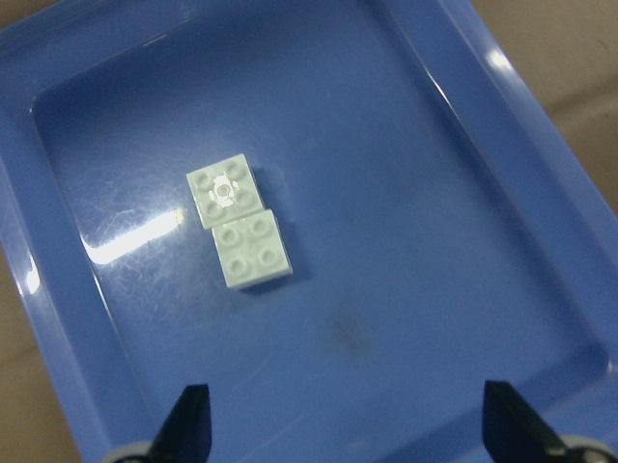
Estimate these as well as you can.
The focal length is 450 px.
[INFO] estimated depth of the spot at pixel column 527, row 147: 214mm
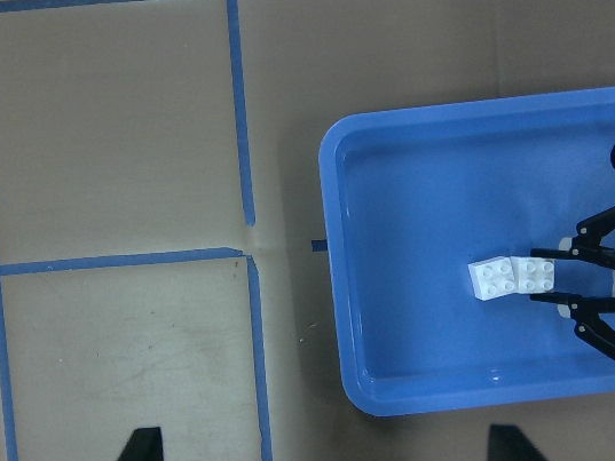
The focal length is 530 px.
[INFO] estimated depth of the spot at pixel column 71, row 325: 489mm
